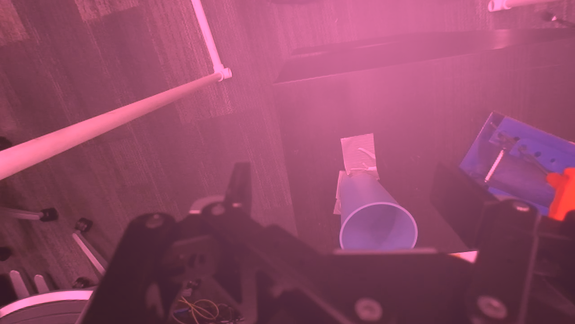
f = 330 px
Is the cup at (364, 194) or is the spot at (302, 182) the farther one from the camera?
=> the spot at (302, 182)
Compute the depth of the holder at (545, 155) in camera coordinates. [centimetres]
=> 44.9 cm
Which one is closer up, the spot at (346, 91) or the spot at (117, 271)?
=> the spot at (117, 271)
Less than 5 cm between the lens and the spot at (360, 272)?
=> no
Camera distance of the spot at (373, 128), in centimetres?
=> 50.1 cm
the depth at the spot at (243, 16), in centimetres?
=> 151.9 cm
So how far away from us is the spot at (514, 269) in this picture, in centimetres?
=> 7.8 cm
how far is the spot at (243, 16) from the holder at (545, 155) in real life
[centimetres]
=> 137.7 cm
